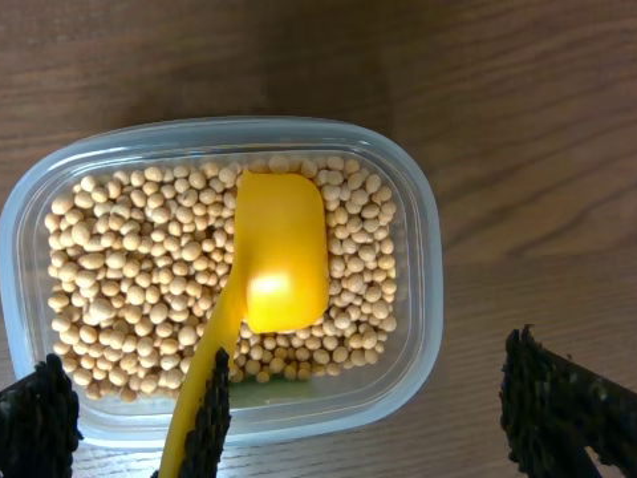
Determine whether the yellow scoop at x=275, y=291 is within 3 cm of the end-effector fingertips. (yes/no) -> No
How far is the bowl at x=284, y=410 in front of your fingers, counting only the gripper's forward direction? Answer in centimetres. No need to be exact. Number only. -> 5
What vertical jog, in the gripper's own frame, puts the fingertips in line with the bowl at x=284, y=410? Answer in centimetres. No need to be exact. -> down by 6
